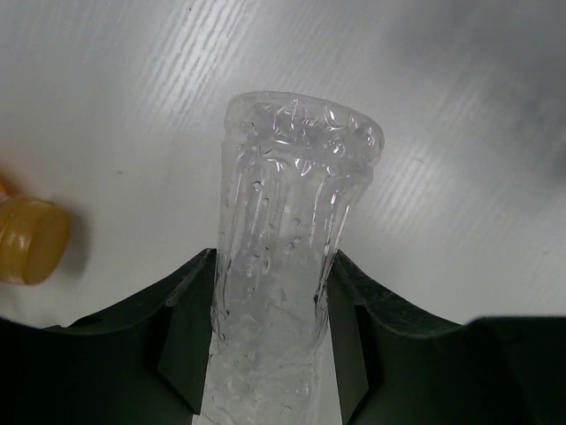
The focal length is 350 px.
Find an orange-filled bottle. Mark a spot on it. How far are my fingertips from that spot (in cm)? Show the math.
Where the fingertips would meet: at (271, 255), depth: about 14.9 cm
Orange-filled bottle: at (34, 225), depth: about 14.7 cm
Forward = object depth - fingertip depth = 14.7 - 14.9 = -0.2 cm
Right of the fingertips: about -10.2 cm
Down from the fingertips: about -1.3 cm
Distance = sqrt(forward^2 + right^2 + down^2) = sqrt((-0.2)^2 + (-10.2)^2 + (-1.3)^2) = 10.3 cm
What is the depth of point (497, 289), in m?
0.208
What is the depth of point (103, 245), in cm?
18.4
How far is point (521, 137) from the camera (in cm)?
18.8
